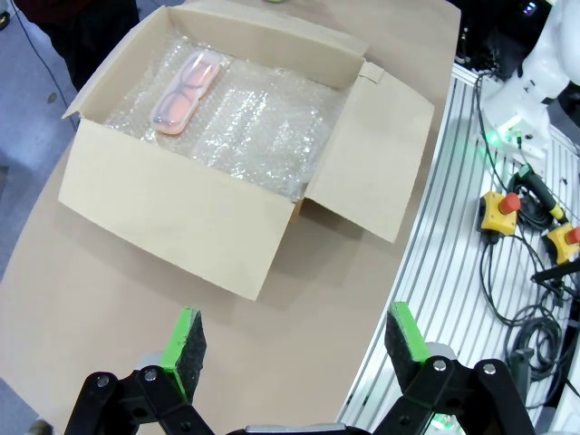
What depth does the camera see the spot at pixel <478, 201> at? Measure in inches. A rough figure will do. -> 26 in or so.
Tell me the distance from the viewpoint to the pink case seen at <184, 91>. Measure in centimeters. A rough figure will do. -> About 50 cm.
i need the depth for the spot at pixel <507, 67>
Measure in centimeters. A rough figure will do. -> It's 172 cm away.
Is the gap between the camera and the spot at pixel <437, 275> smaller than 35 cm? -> No.
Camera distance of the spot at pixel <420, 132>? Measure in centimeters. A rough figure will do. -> It's 43 cm away.
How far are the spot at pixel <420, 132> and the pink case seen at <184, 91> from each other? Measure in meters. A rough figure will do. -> The distance is about 0.38 m.
